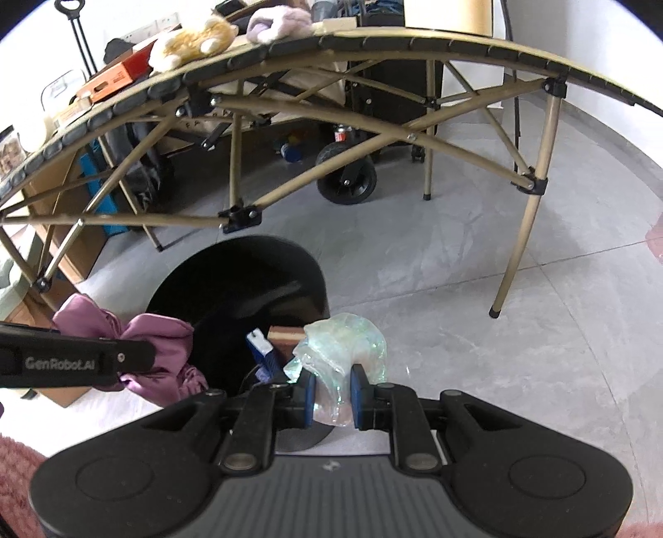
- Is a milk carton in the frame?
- no
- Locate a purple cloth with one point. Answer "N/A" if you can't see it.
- (170,343)
